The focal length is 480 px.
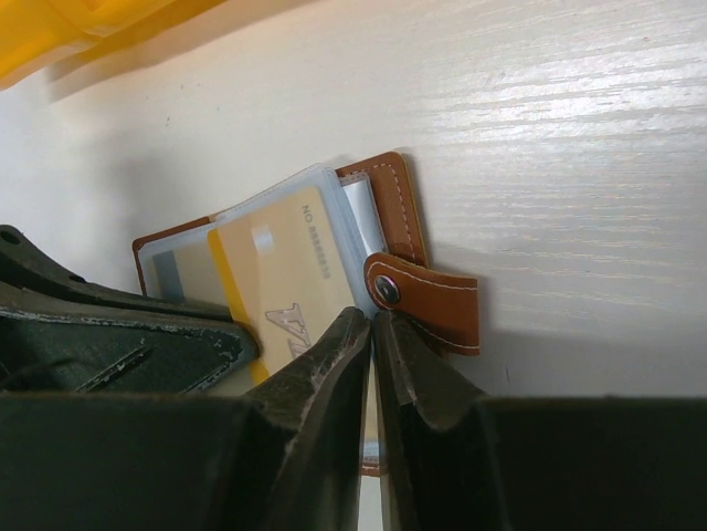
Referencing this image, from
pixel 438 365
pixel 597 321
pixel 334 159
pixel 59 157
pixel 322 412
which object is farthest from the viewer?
pixel 59 157

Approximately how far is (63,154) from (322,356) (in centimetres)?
26.5

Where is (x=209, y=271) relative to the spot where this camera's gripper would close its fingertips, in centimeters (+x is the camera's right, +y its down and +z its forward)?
(-6.6, -1.5, 5.2)

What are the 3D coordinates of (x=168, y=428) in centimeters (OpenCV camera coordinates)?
(-1.2, 1.1, 3.3)

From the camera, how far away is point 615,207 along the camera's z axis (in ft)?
0.366

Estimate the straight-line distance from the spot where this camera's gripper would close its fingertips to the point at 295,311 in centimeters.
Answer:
3.4

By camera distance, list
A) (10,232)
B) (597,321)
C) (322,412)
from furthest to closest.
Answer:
(10,232)
(597,321)
(322,412)

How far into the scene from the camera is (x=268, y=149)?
183 millimetres

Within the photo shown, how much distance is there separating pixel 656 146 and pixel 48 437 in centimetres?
12.1

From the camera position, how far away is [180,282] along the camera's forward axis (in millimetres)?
215

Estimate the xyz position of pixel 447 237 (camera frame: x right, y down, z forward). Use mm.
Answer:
(28, -8, 141)

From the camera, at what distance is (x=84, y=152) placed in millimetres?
273

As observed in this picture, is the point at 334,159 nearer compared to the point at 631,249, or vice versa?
the point at 631,249

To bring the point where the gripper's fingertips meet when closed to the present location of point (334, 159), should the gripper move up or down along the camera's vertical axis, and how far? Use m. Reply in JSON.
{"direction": "up", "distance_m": 0.054}

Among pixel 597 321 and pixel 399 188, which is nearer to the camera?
pixel 597 321

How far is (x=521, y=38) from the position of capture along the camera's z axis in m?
0.119

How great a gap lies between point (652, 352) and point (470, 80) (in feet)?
0.278

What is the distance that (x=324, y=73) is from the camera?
0.528 feet

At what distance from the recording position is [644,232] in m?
0.108

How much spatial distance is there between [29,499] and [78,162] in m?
0.293

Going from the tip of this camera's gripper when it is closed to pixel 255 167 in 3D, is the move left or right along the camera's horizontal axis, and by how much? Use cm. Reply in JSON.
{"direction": "left", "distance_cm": 4.4}

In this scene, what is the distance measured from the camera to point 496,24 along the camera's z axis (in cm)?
12.3

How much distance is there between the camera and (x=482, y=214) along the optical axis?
133 mm

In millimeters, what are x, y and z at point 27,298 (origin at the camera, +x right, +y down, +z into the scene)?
(-113, 11, 170)

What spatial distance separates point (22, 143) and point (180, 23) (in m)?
0.190

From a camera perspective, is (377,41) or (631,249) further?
(377,41)

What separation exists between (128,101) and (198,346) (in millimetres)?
137
